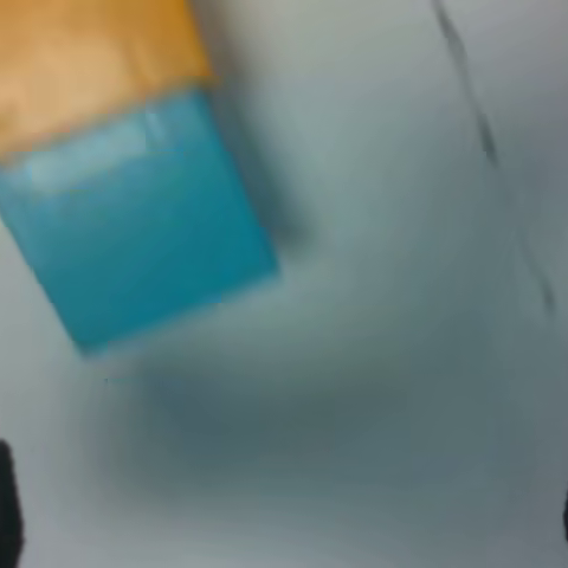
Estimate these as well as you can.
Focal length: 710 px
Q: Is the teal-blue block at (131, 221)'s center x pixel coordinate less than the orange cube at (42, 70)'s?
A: no
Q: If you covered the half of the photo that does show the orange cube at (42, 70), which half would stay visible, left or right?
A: right
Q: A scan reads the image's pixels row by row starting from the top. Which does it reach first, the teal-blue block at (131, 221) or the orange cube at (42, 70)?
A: the orange cube
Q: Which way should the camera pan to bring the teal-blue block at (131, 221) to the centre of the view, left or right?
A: left
